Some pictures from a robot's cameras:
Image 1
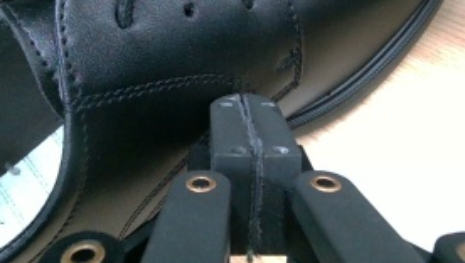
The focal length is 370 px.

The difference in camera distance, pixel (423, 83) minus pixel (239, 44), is 2.1 in.
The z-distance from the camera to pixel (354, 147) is 6.3 in.
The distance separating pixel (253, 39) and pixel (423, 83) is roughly 3.6 in.
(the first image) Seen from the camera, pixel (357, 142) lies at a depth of 6.3 in.
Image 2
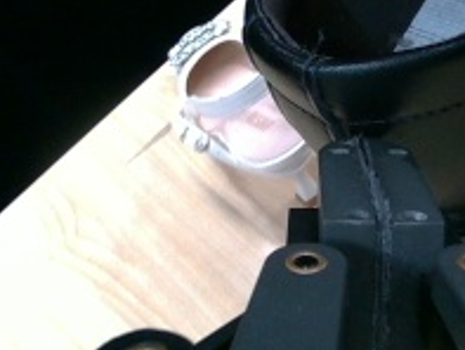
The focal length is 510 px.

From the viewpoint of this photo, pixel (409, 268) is 3.1 in away.
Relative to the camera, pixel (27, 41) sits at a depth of 39.3 in.
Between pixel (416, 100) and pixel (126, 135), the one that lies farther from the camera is pixel (126, 135).
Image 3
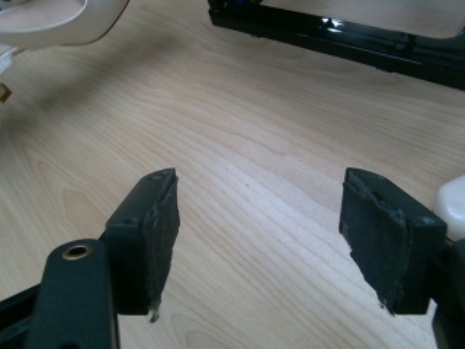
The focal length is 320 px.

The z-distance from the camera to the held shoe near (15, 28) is 10.7 in.
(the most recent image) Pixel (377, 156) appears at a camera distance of 8.1 in.
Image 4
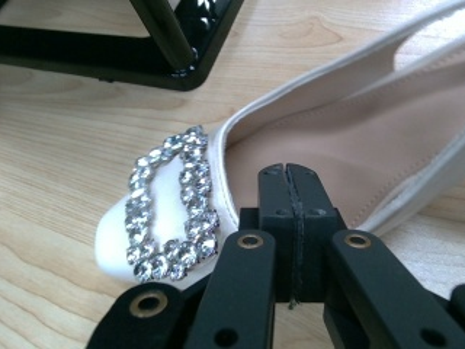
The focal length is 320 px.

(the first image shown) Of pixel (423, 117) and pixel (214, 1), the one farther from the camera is pixel (423, 117).
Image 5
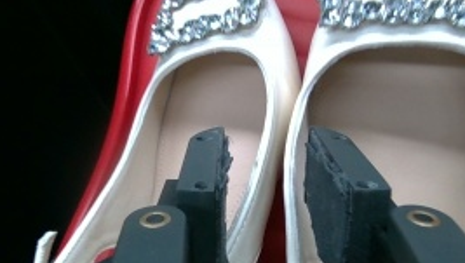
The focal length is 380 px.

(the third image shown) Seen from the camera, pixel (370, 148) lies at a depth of 8.2 in.
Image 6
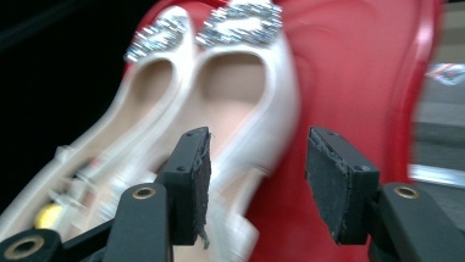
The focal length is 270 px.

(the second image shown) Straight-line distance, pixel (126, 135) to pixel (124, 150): 0.6 in.
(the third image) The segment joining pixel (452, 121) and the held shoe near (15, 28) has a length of 13.8 in.
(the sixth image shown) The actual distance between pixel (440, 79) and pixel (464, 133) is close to 8.2 in.
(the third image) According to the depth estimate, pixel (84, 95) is 13.7 in from the camera.
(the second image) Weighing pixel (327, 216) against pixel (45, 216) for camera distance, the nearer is pixel (327, 216).
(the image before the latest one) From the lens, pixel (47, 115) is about 27.0 in away.
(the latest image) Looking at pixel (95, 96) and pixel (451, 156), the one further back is pixel (95, 96).
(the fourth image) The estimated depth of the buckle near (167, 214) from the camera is 4.6 in.
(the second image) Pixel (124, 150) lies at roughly 17.7 in from the camera.
